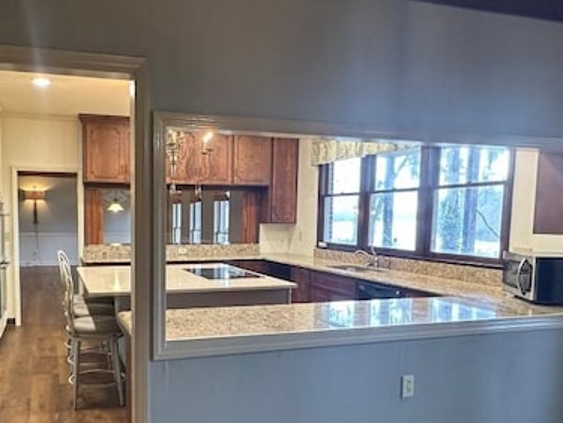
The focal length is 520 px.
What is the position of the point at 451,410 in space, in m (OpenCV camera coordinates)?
(0.89, 1.07, 2.81)

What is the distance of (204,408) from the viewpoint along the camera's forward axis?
2.22 m

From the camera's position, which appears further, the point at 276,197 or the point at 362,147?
the point at 276,197

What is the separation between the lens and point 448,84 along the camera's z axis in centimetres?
277

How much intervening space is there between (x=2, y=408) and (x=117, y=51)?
9.40ft

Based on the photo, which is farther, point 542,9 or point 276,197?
point 276,197

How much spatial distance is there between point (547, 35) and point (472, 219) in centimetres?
179

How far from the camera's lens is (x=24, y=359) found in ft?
15.5

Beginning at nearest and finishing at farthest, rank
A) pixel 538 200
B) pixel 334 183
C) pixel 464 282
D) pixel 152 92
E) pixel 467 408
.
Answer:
1. pixel 152 92
2. pixel 467 408
3. pixel 538 200
4. pixel 464 282
5. pixel 334 183

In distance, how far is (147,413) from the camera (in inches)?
82.7

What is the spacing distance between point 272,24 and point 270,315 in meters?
1.44

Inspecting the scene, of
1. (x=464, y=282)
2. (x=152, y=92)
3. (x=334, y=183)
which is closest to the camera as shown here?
(x=152, y=92)

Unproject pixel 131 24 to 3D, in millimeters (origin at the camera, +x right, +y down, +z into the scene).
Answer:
(-605, -742, 2078)

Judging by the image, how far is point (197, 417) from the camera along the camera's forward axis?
2208 mm

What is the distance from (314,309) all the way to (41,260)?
36.5ft

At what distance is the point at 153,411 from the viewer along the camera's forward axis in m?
2.12

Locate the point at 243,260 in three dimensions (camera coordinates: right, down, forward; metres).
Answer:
(-0.51, 0.65, 6.77)

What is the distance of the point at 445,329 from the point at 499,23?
5.16 ft

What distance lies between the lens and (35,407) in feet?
11.5

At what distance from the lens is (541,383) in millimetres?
3081

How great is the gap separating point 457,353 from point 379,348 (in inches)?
19.1

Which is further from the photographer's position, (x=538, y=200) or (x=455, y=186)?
(x=455, y=186)

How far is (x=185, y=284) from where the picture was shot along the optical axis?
4.05m
